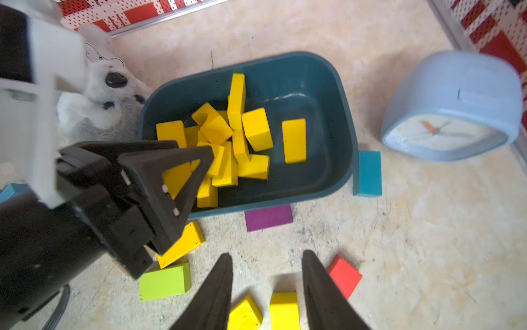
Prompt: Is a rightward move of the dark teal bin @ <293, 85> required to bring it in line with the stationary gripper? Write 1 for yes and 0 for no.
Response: 0

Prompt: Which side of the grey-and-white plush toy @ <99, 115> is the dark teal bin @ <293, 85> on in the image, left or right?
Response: Right

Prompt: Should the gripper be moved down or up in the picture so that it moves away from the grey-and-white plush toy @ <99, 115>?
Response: Down

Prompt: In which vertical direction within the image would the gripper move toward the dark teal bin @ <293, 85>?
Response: Up

